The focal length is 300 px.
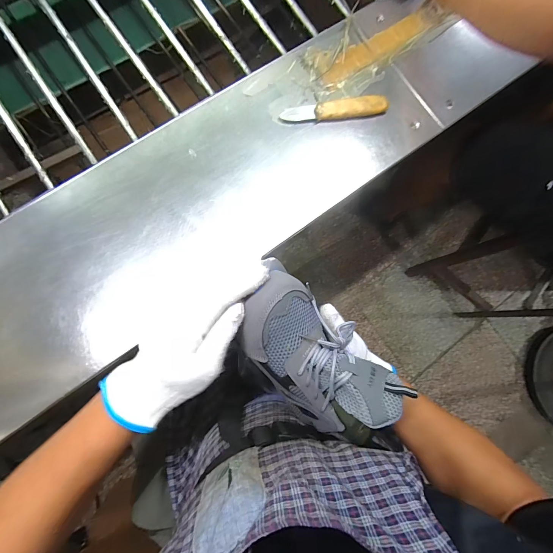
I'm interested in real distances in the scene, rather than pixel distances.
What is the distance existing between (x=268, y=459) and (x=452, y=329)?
113.2 centimetres

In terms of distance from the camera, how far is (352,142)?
45.2cm

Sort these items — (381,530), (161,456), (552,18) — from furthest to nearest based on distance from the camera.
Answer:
(161,456) → (552,18) → (381,530)

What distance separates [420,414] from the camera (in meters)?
0.38

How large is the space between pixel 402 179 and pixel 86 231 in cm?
101.2

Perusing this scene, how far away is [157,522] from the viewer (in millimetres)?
442

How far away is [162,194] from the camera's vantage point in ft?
1.36

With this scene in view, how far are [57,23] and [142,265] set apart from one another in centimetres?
43.0

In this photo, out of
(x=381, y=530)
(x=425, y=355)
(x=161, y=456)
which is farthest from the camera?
(x=425, y=355)

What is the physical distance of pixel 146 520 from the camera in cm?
44.3

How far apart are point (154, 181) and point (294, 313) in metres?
0.28

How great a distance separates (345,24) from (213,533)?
0.67 meters

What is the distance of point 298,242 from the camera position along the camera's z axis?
115.1 centimetres

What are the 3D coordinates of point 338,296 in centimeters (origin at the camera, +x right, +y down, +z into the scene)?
(24.4, 7.8, 116.8)

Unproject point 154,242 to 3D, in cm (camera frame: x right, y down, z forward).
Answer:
(-16.5, -4.5, 40.3)

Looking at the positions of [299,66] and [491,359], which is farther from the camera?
[491,359]

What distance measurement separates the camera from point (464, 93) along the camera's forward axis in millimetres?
471

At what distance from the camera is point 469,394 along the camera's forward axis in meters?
1.17

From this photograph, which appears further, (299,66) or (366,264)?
(366,264)

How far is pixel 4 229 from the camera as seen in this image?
0.39 metres

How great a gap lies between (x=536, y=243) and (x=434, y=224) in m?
0.70

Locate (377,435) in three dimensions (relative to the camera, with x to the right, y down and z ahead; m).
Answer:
(0.147, 0.233, 0.436)

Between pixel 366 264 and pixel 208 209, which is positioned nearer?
pixel 208 209
